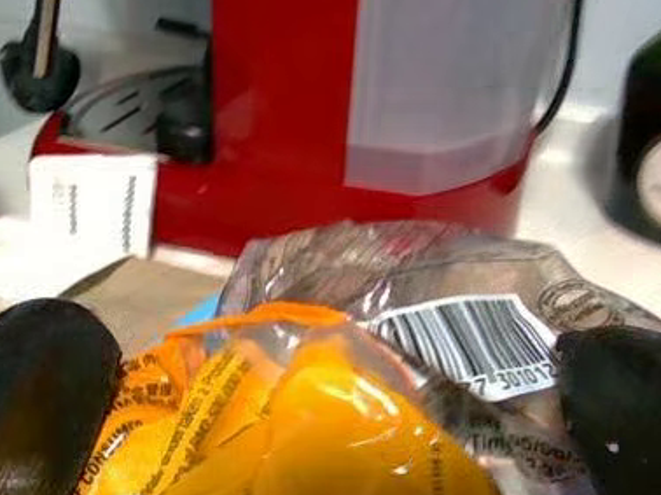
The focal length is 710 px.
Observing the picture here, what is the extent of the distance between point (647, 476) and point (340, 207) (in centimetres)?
24.9

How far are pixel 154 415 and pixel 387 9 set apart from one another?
222 mm

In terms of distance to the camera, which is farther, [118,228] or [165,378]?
[118,228]

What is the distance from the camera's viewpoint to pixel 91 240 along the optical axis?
0.339 meters

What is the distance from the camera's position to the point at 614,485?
87mm

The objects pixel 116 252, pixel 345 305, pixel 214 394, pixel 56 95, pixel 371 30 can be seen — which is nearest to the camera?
pixel 214 394

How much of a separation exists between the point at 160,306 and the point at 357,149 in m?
0.110

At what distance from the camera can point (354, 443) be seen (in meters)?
0.090

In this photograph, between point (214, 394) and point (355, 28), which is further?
point (355, 28)

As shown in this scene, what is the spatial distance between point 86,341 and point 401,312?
2.21 inches

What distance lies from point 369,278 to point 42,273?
0.735ft

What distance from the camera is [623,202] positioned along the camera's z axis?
40.7 cm

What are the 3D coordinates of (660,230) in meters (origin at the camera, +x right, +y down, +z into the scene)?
(0.174, -0.009, 0.391)

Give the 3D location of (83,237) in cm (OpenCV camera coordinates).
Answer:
(-12.4, -0.5, 34.3)

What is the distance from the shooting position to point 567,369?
0.098 meters

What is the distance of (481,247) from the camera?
149mm

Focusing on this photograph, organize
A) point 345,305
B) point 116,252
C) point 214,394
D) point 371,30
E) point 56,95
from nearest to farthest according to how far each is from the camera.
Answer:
1. point 214,394
2. point 345,305
3. point 371,30
4. point 116,252
5. point 56,95

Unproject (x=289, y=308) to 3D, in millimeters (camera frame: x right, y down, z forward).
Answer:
(-7, 10, 119)

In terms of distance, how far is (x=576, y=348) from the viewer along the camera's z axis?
97mm

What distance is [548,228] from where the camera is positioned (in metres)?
0.405

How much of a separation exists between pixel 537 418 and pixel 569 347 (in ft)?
0.042

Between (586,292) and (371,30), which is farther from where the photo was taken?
(371,30)

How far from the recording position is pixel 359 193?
0.319 m
